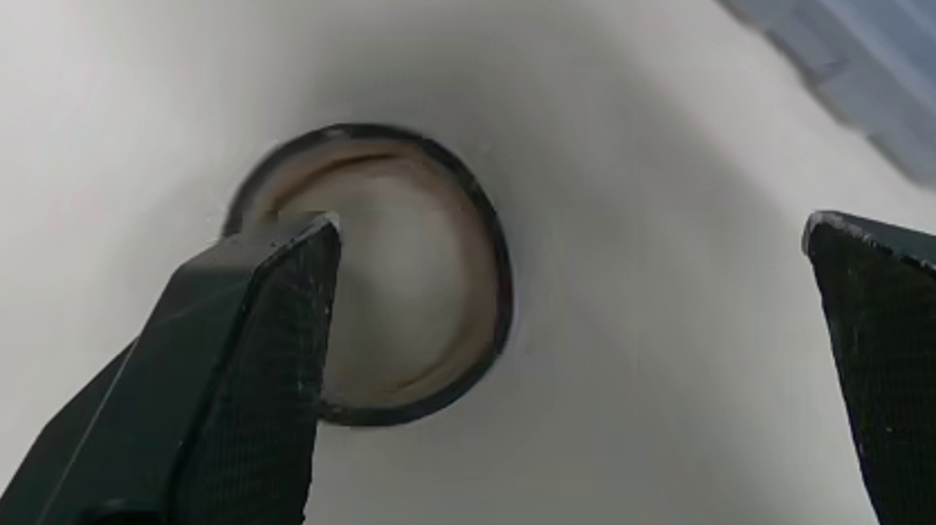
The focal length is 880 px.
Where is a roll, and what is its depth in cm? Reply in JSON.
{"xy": [380, 304], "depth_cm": 12.9}
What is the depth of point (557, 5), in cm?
14.9
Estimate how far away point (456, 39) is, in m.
0.143
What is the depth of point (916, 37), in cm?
15.8
